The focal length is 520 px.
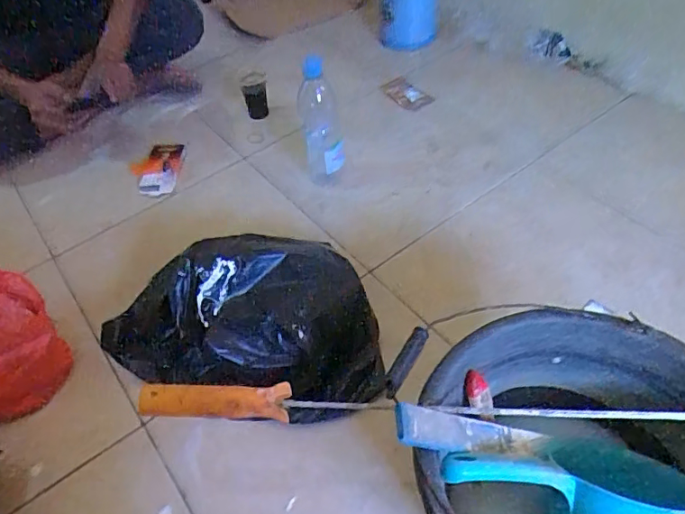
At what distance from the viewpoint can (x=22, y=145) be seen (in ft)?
3.82

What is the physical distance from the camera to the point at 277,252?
0.71m

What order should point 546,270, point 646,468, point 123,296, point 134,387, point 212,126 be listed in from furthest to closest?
point 212,126 > point 123,296 > point 546,270 > point 134,387 > point 646,468

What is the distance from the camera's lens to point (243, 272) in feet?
2.26

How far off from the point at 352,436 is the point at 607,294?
17.86 inches

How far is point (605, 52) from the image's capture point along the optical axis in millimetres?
1074

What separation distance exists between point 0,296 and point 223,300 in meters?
0.31

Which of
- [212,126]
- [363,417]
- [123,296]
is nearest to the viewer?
[363,417]

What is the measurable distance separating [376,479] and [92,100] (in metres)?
0.90

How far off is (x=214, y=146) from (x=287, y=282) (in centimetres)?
63.9

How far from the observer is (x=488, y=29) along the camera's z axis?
44.18 inches

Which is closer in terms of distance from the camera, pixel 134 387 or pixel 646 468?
pixel 646 468

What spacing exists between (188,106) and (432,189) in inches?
23.43

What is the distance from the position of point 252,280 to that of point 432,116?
629 millimetres

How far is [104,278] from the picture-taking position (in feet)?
3.13

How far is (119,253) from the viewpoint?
38.61 inches

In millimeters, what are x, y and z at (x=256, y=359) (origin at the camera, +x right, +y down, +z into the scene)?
(-113, 135, 689)

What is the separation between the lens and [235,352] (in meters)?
0.69

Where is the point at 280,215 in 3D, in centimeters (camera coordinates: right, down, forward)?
(-11.6, -7.9, 98.0)

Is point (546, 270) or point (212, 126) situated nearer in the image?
point (546, 270)

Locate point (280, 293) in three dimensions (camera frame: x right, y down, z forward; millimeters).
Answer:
(-82, 49, 697)

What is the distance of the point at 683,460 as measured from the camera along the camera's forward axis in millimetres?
492
